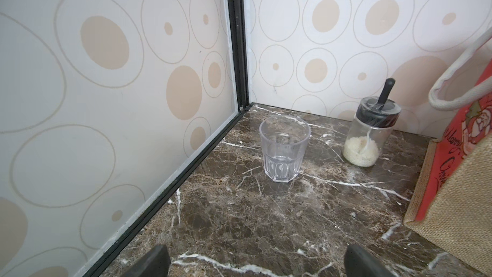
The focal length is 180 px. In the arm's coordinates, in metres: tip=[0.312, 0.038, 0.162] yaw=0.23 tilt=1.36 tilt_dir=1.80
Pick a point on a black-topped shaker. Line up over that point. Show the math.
Black-topped shaker: at (363, 136)
Spot straight below the gripper: below the picture
Offset right in the picture ~ 0.189 m
Offset up in the picture ~ 0.224 m
Picture right, in the arm's axes = (cos(yaw), sin(yaw)) = (cos(0.23), sin(0.23)) = (0.974, 0.228)
Picture up, in the arm's axes = (-sin(yaw), cos(yaw)) = (-0.228, 0.974)
Move = offset right * picture right + offset up * picture up = 0.189 * (0.974, 0.228) + 0.224 * (-0.228, 0.974) = (0.133, 0.261) m
New position = tip + move = (0.312, 0.038) + (0.133, 0.261) = (0.445, 0.299) m
Length of the move = sqrt(0.133**2 + 0.261**2) = 0.293 m
Lined up before moving (within 0.02 m)? 0.293 >= 0.02, so no
